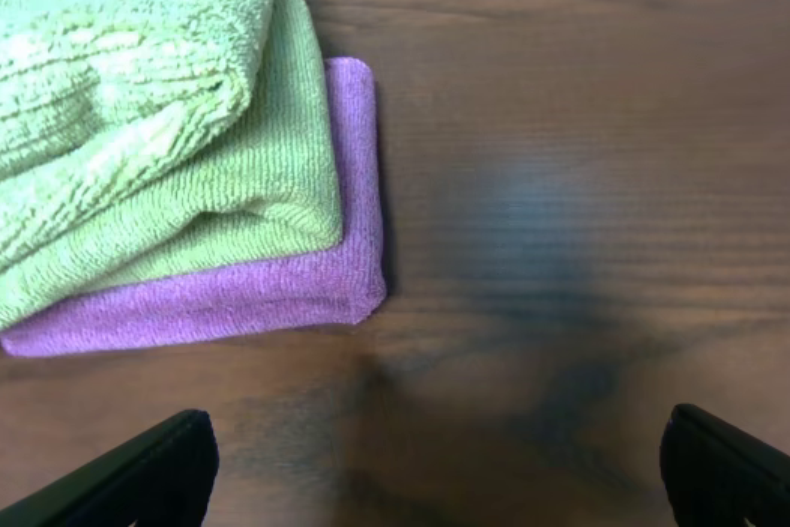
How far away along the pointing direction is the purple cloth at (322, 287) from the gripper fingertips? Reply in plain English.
Depth-wise, along the approach, the purple cloth at (322, 287) lies in front of the fingers by 7.5 cm.
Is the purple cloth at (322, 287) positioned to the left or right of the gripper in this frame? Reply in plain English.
Relative to the gripper, the purple cloth at (322, 287) is on the left.
